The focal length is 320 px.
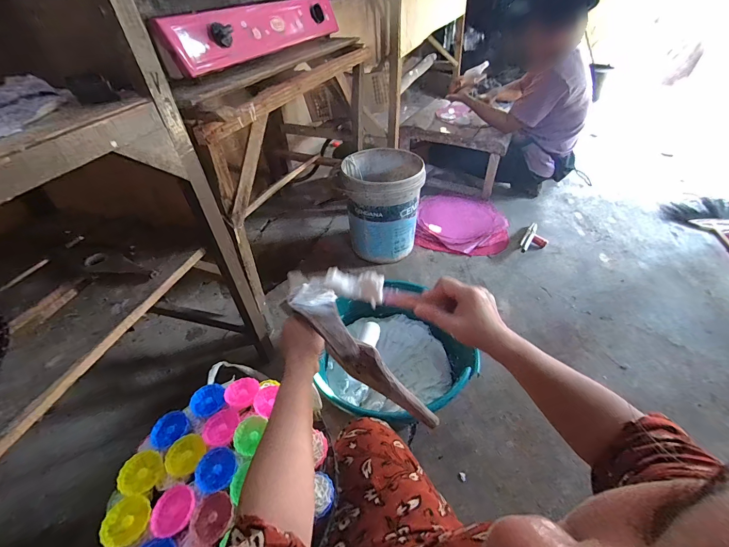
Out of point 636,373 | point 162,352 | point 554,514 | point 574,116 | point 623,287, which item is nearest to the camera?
point 554,514

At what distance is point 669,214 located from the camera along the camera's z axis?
1.64m

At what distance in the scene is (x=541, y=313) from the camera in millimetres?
1112

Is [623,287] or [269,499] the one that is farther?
[623,287]

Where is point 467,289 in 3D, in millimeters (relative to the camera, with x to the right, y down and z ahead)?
(132, 20, 406)

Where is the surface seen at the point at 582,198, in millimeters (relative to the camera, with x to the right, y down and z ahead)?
(1133, -391, 1644)

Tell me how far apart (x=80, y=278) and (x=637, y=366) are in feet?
4.70

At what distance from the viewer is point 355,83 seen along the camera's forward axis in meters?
1.23

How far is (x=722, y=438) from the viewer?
2.587 feet

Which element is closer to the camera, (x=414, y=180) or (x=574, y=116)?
(x=414, y=180)

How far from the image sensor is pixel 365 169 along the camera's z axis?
1.33 metres

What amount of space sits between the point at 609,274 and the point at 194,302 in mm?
1613

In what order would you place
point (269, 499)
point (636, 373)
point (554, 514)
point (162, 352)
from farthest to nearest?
1. point (162, 352)
2. point (636, 373)
3. point (554, 514)
4. point (269, 499)

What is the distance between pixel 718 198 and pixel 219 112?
2.05 m

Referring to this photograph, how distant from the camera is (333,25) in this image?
108.6 centimetres

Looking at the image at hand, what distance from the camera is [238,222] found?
789 mm

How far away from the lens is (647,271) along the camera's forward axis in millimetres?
1254

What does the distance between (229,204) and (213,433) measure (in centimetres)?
48.7

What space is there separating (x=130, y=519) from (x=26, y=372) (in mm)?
269

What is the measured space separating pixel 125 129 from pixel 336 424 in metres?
0.76

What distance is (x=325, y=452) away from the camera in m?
0.55

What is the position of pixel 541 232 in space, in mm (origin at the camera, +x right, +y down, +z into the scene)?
(806, -188, 1445)

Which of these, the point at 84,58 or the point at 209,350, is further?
the point at 209,350
